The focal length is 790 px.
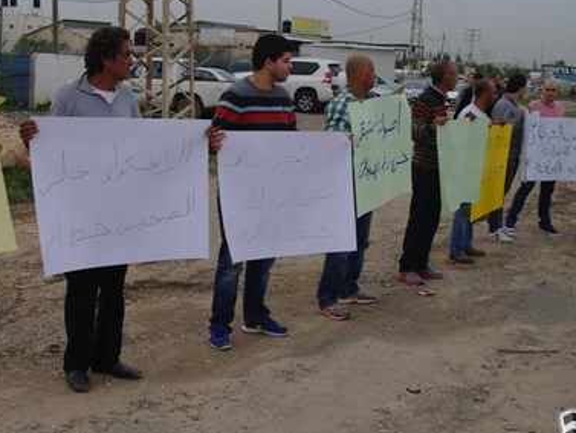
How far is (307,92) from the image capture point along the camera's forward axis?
27.1 m

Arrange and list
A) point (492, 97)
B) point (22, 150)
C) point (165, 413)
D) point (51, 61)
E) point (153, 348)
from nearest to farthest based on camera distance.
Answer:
point (165, 413)
point (153, 348)
point (492, 97)
point (22, 150)
point (51, 61)

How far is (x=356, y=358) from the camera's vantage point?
16.5ft

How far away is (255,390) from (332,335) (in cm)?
117

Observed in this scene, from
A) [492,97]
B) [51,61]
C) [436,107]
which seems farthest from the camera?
[51,61]

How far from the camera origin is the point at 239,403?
166 inches

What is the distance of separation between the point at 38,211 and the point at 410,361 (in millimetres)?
2494

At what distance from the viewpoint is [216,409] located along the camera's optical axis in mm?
4121

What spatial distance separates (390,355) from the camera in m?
5.12

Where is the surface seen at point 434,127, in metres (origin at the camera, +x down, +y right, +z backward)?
(-0.71, 1.17, -6.50)

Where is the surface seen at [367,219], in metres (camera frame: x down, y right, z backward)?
(0.02, 0.59, -6.00)

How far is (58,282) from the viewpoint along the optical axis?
251 inches

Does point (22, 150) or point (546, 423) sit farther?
point (22, 150)

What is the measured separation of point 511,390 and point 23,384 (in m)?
2.75

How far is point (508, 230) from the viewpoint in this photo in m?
9.07

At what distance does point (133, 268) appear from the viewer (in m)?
6.90

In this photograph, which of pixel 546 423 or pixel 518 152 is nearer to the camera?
pixel 546 423

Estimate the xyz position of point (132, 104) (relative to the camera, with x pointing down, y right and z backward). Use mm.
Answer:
(-616, -859, -4300)

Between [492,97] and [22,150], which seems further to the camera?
[22,150]

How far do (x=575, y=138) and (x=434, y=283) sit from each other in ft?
12.3

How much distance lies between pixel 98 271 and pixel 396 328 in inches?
94.9

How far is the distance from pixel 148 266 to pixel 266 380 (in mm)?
2726

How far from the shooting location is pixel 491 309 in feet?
20.7
